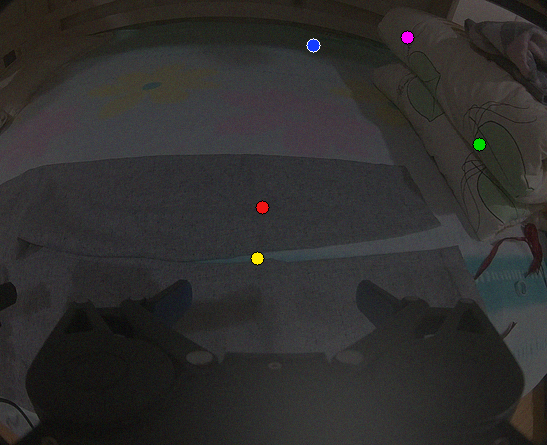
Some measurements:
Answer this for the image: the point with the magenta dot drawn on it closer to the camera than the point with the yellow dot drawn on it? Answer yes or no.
no
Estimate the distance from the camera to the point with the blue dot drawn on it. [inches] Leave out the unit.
28.1
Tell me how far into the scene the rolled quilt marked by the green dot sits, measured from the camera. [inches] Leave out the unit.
11.5
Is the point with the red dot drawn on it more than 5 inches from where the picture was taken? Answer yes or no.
yes
